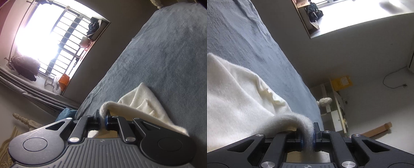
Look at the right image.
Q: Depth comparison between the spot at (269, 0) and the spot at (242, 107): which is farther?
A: It would be the spot at (269, 0).
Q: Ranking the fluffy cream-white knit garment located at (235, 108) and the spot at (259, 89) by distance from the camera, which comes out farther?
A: I think the spot at (259, 89).
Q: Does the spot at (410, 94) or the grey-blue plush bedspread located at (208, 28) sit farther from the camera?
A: My answer is the spot at (410, 94).
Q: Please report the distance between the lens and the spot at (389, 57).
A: Maybe 73 in.
